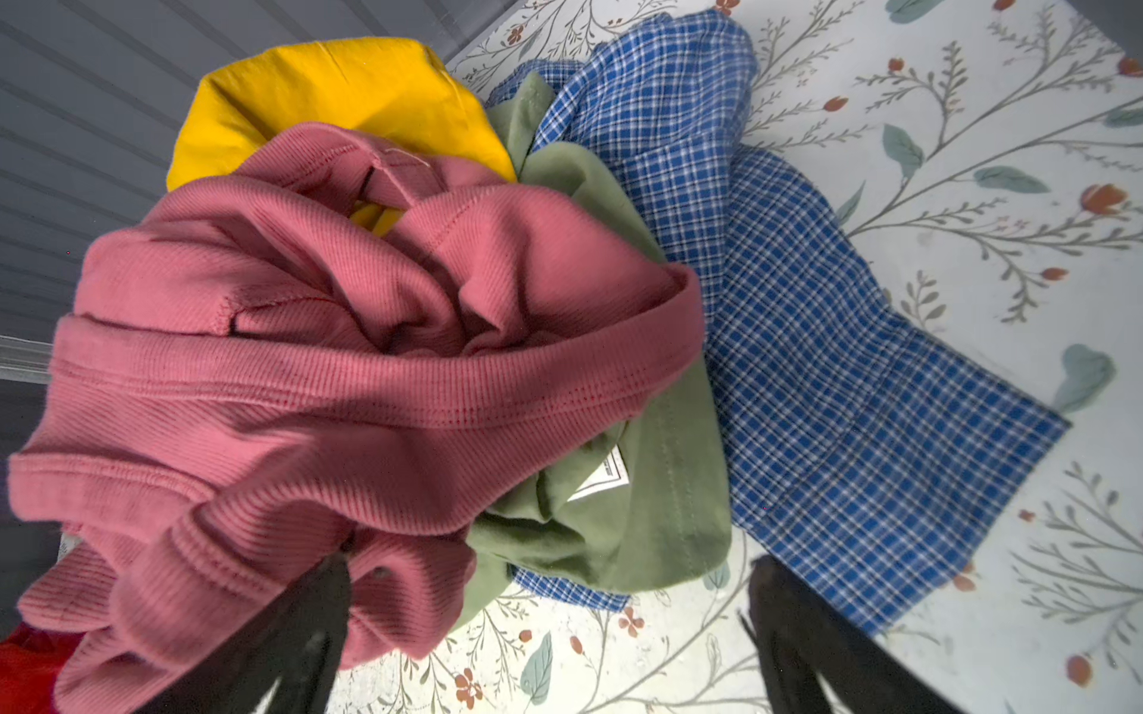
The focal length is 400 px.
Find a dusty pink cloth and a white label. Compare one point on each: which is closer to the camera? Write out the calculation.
Dusty pink cloth: pixel (311, 382), depth ≈ 11.9 cm
White label: pixel (609, 477), depth ≈ 18.4 cm
Compare the depths: 11.9 < 18.4
Closer to the camera: dusty pink cloth
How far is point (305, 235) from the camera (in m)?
0.15
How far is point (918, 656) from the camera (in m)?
0.15
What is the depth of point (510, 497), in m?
0.18
